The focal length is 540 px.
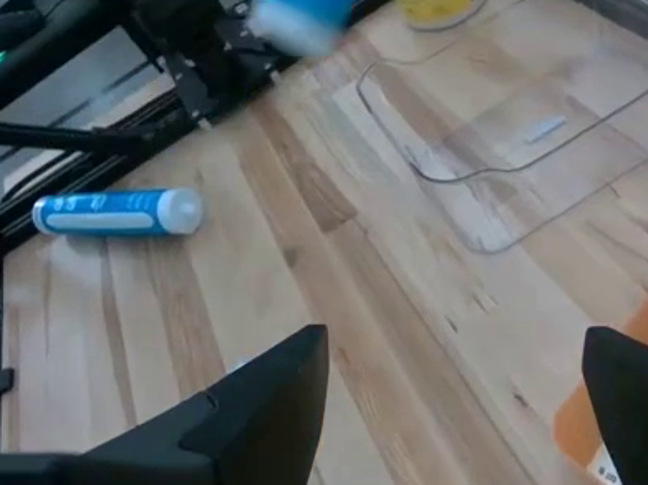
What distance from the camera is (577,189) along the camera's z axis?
1.350 feet

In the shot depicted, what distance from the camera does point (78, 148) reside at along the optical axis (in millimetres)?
682

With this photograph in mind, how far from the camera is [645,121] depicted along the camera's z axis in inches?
16.44

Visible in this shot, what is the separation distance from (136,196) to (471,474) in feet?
1.435

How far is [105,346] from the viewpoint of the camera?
1.828 ft

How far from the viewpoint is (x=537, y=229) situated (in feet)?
1.339

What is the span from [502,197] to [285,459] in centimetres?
39.7

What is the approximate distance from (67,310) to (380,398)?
1.267ft

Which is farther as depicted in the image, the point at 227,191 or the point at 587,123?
the point at 227,191

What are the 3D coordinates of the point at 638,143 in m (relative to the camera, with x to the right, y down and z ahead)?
(0.257, -0.082, 0.409)

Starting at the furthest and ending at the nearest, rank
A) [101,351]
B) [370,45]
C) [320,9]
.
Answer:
1. [370,45]
2. [101,351]
3. [320,9]

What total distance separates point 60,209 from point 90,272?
8.1cm

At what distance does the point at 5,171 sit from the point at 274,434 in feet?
2.868

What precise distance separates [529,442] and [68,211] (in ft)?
1.781

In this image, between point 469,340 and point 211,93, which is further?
point 211,93

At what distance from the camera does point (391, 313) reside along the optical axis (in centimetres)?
42.7

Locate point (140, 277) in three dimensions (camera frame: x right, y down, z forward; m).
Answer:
(-0.187, 0.037, 0.594)

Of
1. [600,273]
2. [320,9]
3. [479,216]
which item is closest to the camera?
[320,9]

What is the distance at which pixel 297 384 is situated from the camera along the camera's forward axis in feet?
0.280

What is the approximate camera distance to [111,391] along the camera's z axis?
1.701 feet

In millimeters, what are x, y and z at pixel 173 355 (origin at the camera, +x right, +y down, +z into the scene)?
(-133, 102, 509)

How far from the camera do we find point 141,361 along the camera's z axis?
52.3cm
